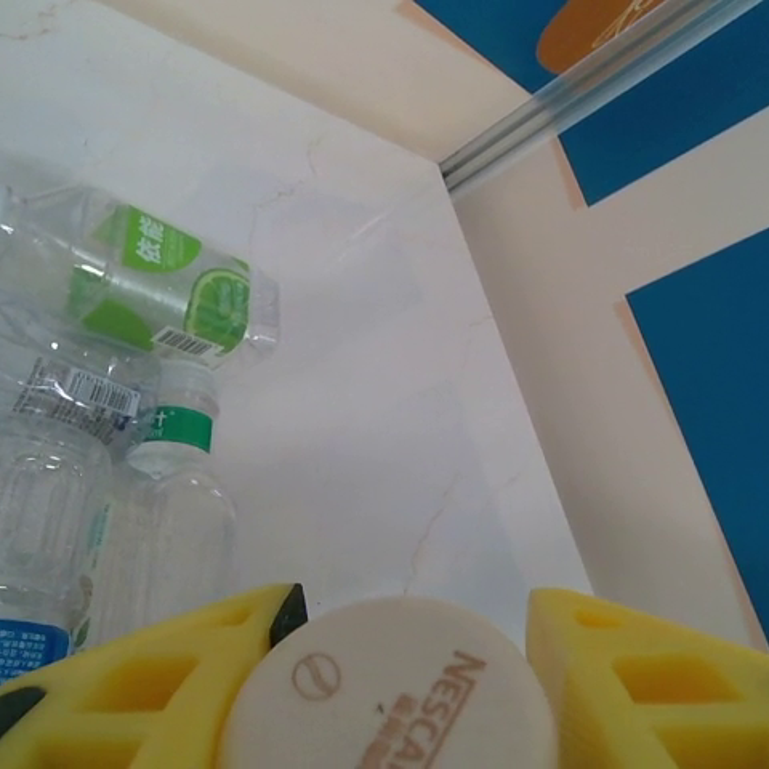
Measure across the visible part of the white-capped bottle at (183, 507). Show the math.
Real size ≈ 5.5 cm
Edges: (116, 497), (235, 516)
Size in the image = √((235 - 116)² + (516 - 497)²) = 121 px
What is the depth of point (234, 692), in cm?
6.3
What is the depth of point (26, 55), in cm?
35.8
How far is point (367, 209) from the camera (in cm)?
59.2
